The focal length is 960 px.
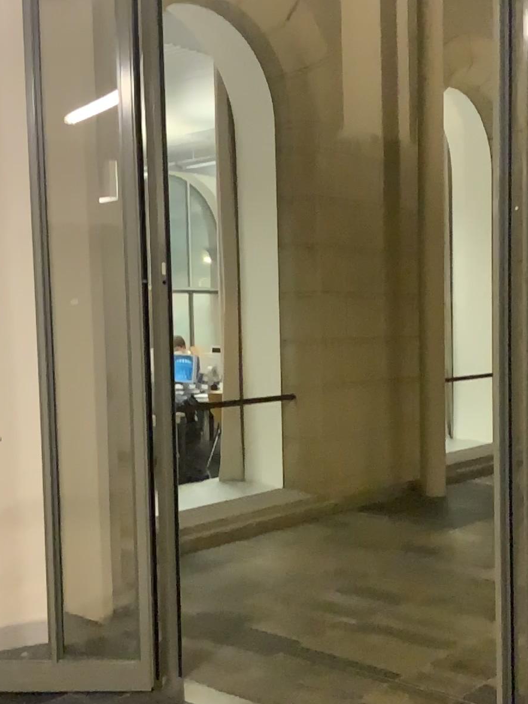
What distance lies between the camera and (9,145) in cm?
452

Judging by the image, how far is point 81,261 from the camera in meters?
4.73

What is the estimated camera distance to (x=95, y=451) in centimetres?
476

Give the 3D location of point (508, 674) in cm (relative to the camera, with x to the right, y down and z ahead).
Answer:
(78, 103, 297)

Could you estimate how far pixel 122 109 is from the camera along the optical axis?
3877mm

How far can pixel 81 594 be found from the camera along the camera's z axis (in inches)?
185

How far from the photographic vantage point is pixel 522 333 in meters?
2.86

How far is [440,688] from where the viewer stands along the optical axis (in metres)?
3.76

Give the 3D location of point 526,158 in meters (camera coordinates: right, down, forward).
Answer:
(0.79, -0.58, 2.86)

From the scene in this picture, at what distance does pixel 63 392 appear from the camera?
4.68 metres

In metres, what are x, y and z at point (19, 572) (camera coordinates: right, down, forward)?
(-1.16, 1.05, 4.58)

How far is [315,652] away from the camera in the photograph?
4.21m
